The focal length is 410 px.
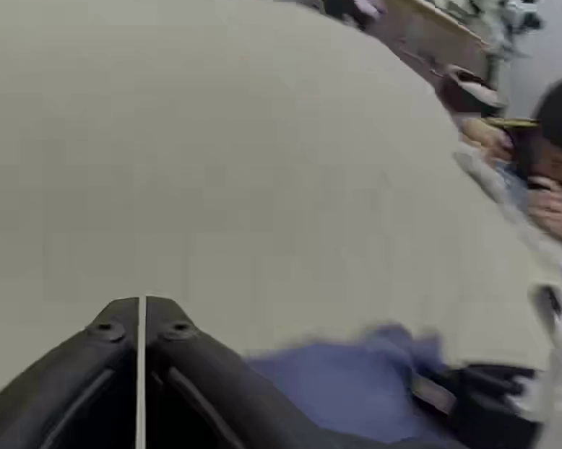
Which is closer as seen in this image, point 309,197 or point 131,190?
point 131,190

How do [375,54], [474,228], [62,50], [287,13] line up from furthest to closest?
[375,54], [287,13], [474,228], [62,50]

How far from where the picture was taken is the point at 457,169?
2.458 feet

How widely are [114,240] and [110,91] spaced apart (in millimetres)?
173

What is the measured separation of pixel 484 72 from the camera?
4020 mm

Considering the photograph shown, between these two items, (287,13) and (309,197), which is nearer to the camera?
(309,197)

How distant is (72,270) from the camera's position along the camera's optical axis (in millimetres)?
228

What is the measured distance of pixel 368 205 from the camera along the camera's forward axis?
48.0cm

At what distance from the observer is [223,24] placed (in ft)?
2.043

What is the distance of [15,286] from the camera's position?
197 mm

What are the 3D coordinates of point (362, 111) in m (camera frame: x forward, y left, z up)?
(0.671, -0.142, 0.178)

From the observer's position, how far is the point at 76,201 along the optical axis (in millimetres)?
257

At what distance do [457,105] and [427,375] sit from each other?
4119mm

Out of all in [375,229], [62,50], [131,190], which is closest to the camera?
[131,190]

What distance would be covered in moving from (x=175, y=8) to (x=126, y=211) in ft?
1.463

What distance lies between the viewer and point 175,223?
302 mm

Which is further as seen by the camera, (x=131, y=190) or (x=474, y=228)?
(x=474, y=228)

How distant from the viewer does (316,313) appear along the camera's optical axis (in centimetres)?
33.1

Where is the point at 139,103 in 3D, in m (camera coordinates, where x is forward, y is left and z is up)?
(0.365, 0.133, 0.115)

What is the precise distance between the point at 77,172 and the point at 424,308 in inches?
13.92

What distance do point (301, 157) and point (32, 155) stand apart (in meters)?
0.293

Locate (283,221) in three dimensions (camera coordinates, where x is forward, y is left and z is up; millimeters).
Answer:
(377, -2, 3)

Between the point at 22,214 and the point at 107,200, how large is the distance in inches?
2.54
